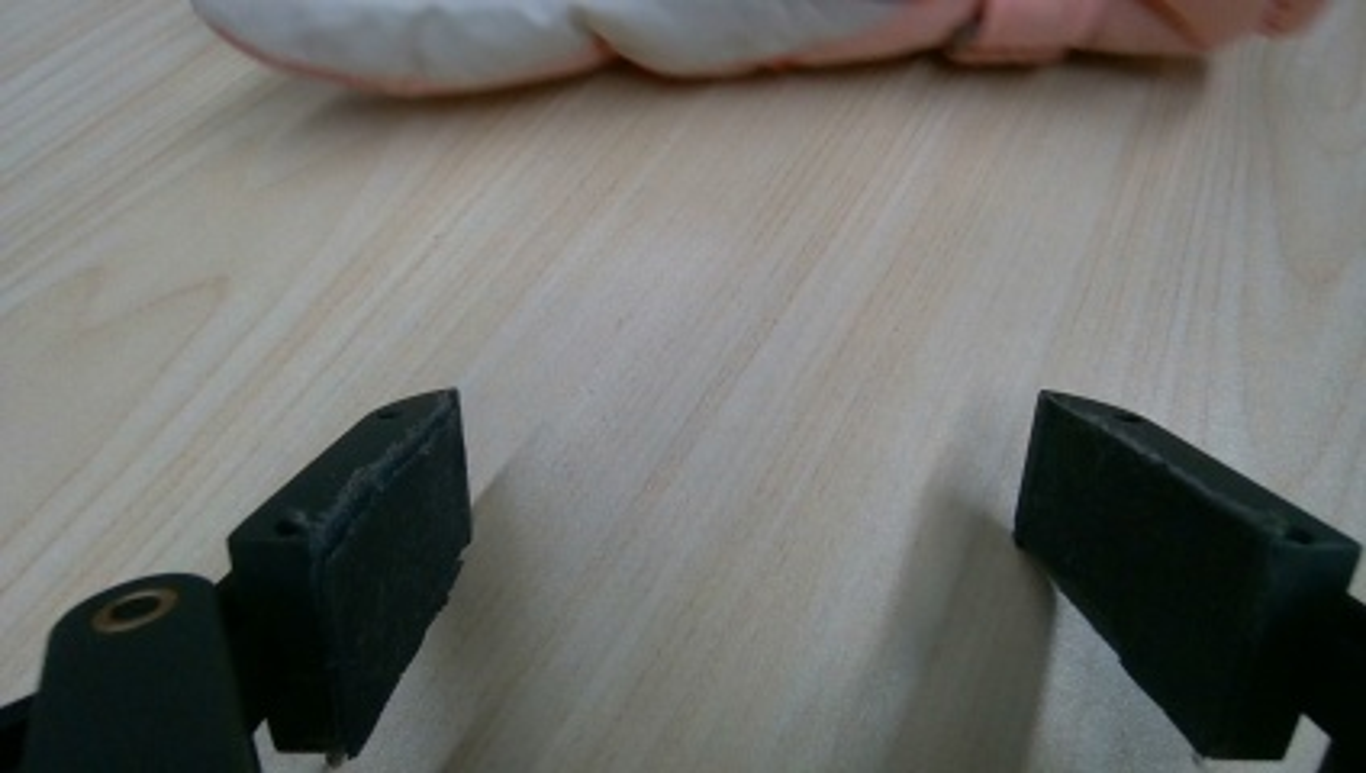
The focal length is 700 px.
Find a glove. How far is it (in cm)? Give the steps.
Position in the image: (394, 46)
Endpoints: (236, 48), (1219, 48)
Apparent span = 1219 - 236 = 983 px
Real span: about 19.4 cm
Depth = focal length * real span / apparent span = 700 * 19.4 / 983 = 13.8 cm
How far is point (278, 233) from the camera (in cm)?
13.0
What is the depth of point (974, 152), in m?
0.14
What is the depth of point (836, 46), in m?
0.14
